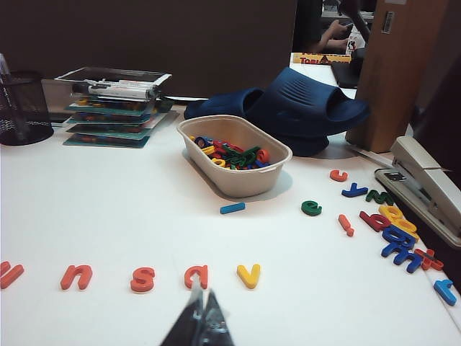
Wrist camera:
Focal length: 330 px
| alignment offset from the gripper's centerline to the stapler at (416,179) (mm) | right by 225, then down by 136 |
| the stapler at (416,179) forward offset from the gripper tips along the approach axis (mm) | 280 |
